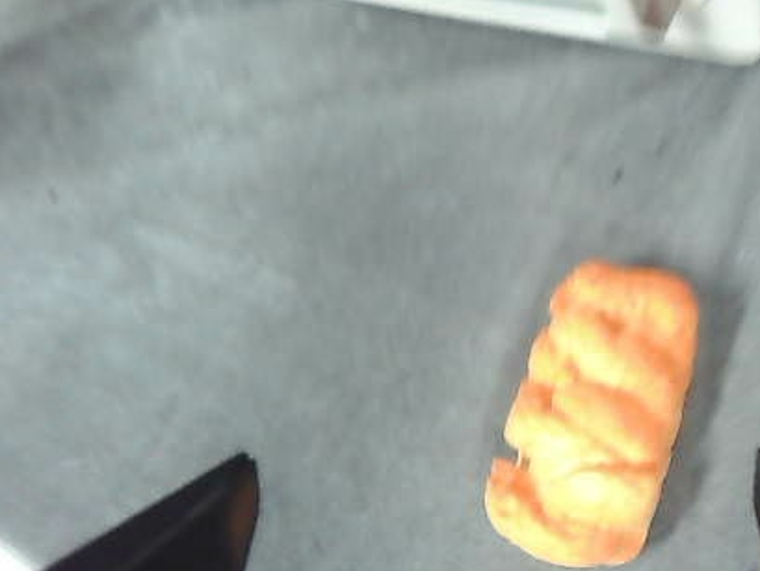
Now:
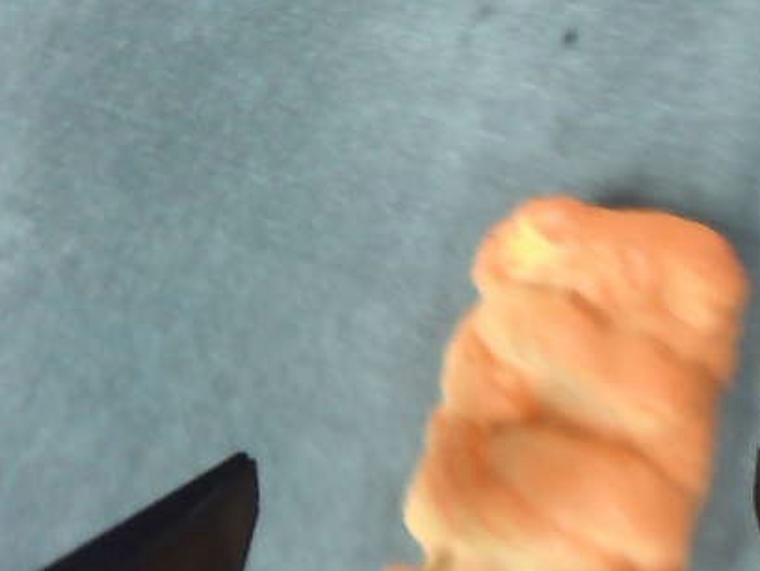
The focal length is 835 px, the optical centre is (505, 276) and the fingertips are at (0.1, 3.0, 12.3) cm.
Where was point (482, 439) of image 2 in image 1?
[548, 393]
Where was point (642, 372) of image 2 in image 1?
[635, 356]
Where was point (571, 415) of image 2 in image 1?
[596, 378]
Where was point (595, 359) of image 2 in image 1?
[610, 349]
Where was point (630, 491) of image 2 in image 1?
[624, 418]
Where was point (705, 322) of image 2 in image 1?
[672, 330]
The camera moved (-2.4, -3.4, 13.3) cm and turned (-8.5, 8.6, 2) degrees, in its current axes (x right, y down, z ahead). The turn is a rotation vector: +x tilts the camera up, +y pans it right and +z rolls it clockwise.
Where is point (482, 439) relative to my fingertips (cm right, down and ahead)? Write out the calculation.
In image 1: (548, 393)
Lens distortion: small
Corrected for the turn = (548, 393) rotated by (8.5, -8.6, -2) degrees = (424, 269)
Parallax in y = 269 - 439 = -170 px
Pixels from centre = 269 - 276 = -7 px
Depth = (focal length * move down - pixels from centre * move ahead) / parallax = (835 * (-3.4) - (-7) * 13.3) / (-170) = (-2839 - (-93.1)) / (-170) = -2745.9 / (-170) = 16.2 cm
Right of the camera = (x - centre x) * depth / focal length = (482 - 505) * 16.2 / 835 = -0.4 cm
Down from the camera = (y - centre y) * depth / focal length = (439 - 276) * 16.2 / 835 = 3.2 cm
From the fingertips = (right, down, depth) - fingertips = (-0.4, 3.2, 16.2) - (0.1, 3.0, 12.3) = (-0.5, 0.2, 3.9) cm
Between the fingers? no
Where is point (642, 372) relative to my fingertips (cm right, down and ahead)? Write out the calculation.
In image 1: (635, 356)
Lens distortion: small
Corrected for the turn = (635, 356) rotated by (8.5, -8.6, -2) degrees = (509, 229)
Parallax in y = 229 - 372 = -143 px
Pixels from centre = 229 - 276 = -47 px
Depth = (focal length * move down - pixels from centre * move ahead) / parallax = (835 * (-3.4) - (-47) * 13.3) / (-143) = (-2839 - (-625.1)) / (-143) = -2213.9 / (-143) = 15.5 cm
Right of the camera = (x - centre x) * depth / focal length = (642 - 505) * 15.5 / 835 = 2.5 cm
Down from the camera = (y - centre y) * depth / focal length = (372 - 276) * 15.5 / 835 = 1.8 cm
From the fingertips = (right, down, depth) - fingertips = (2.5, 1.8, 15.5) - (0.1, 3.0, 12.3) = (2.4, -1.2, 3.2) cm
Between the fingers? no
